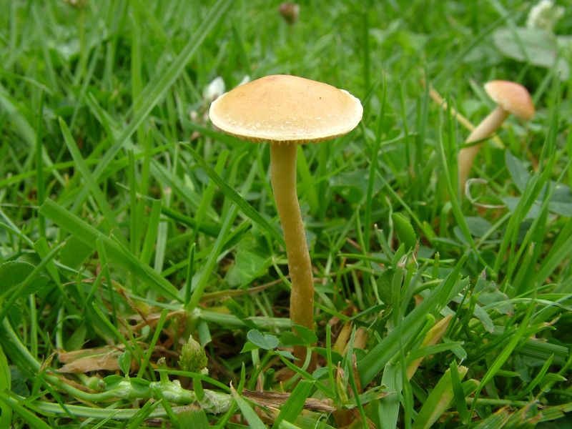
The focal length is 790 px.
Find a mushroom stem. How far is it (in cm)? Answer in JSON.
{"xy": [294, 233], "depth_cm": 14.6}
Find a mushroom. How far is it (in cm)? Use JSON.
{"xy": [284, 132], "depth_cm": 12.7}
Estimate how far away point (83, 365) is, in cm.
15.2
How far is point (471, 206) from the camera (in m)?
0.20
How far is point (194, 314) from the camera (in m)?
0.16
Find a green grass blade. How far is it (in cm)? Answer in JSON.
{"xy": [110, 248], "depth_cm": 15.6}
